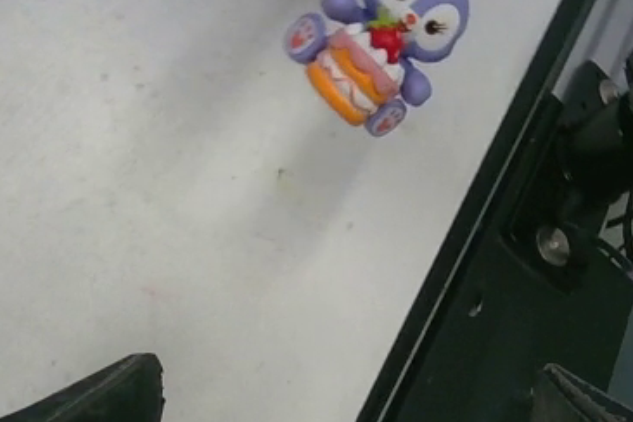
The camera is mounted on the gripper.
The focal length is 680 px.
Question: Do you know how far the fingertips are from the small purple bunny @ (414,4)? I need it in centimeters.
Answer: 12.0

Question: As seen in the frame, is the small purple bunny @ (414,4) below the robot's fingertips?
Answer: no

